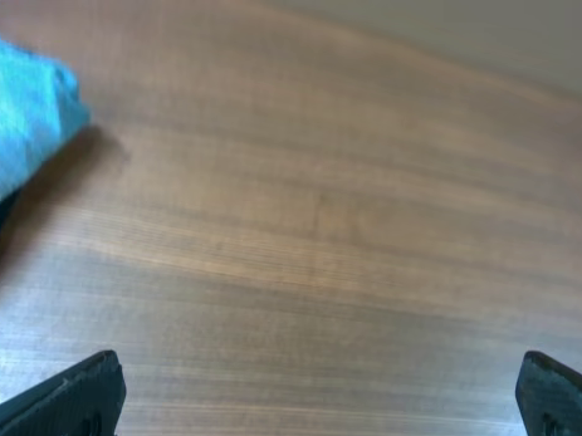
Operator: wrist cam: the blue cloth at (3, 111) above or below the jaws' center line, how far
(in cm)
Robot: Up by 2.7 cm
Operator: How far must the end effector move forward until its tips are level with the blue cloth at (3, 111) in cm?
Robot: 18.6 cm
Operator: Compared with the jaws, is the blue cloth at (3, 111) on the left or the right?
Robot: Left
